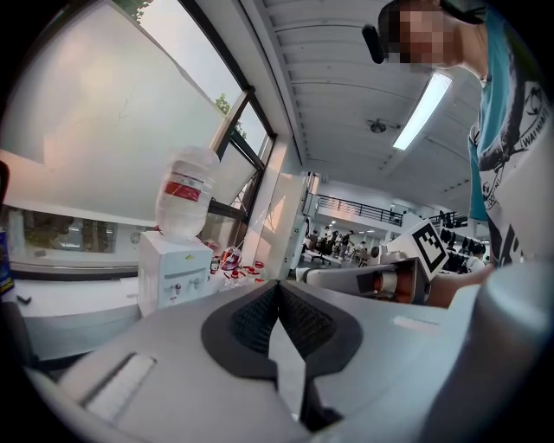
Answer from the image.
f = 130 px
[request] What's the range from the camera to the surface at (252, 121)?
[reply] Approx. 1.57 meters.
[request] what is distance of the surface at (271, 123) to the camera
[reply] Approx. 1.80 meters.
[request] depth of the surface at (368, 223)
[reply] Approx. 4.77 meters.
